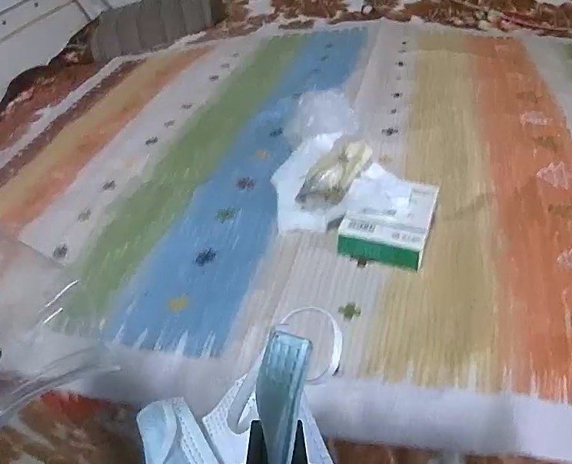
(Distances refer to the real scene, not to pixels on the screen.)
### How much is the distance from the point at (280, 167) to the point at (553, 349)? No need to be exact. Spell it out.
thirty-two centimetres

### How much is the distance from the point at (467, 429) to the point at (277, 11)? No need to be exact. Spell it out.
one hundred nine centimetres

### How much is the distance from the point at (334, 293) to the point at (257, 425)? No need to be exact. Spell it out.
twenty-five centimetres

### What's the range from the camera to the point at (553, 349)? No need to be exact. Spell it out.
twenty-nine centimetres

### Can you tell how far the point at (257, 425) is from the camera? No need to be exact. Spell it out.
eleven centimetres

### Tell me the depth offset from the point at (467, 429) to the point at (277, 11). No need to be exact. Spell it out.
eighty-four centimetres

